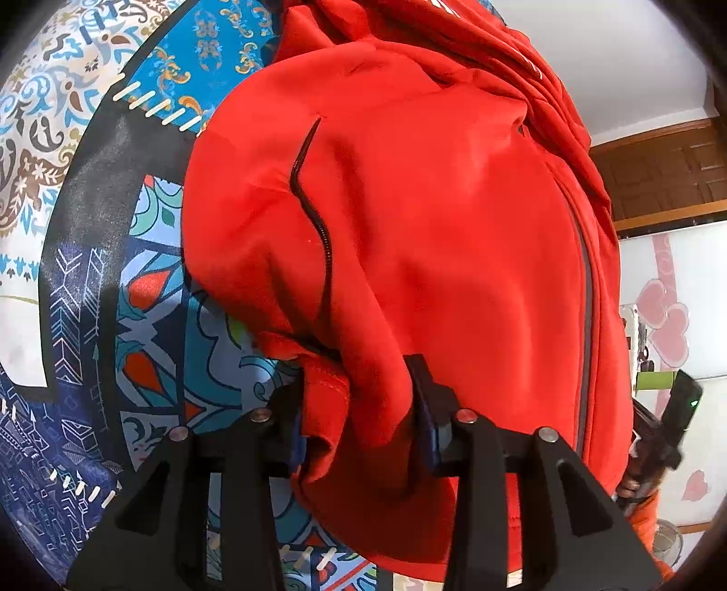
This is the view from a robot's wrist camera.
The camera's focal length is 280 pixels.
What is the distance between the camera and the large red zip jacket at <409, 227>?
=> 11.6cm.
